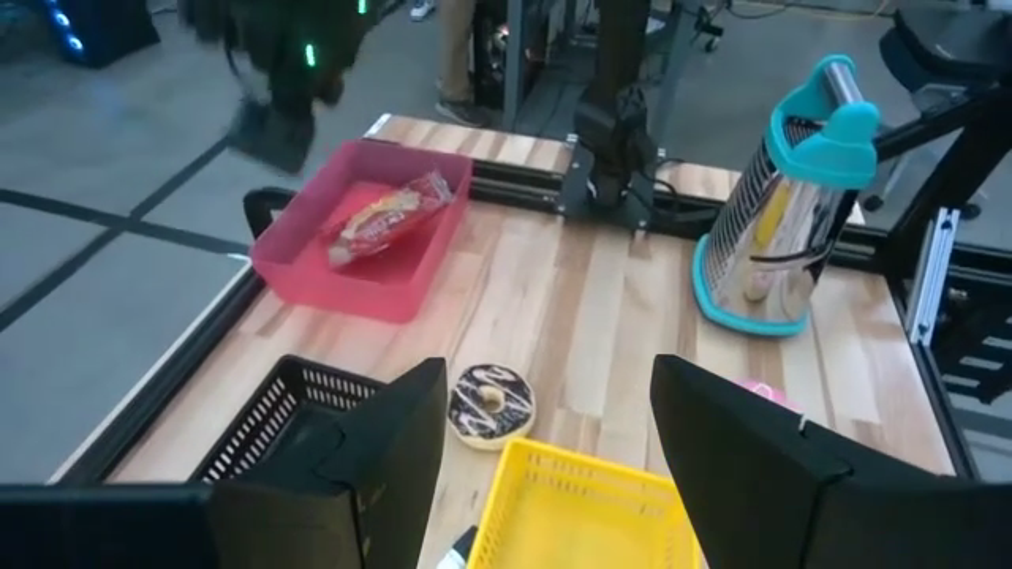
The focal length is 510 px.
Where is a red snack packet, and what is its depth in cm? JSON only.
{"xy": [364, 234], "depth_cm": 62.3}
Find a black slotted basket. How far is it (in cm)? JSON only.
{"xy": [304, 388], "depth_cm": 48.0}
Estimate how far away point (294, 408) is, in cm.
48.0
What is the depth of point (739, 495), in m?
0.075
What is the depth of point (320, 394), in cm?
48.1
